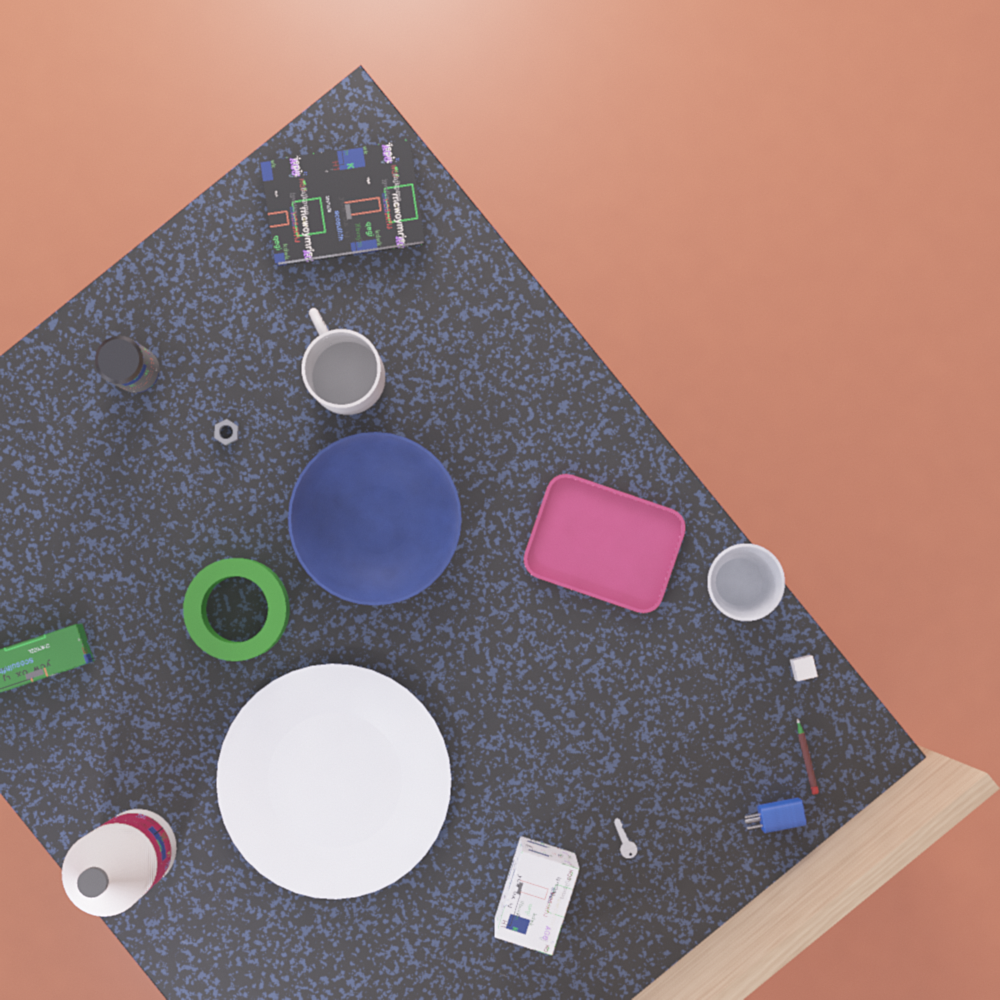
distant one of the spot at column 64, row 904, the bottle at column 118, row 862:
the spot at column 64, row 904
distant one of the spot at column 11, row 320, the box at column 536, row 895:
the spot at column 11, row 320
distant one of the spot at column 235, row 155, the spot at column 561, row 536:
the spot at column 235, row 155
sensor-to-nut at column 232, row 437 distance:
8.9 ft
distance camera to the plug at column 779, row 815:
8.8 ft
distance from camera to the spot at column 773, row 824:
8.8 ft
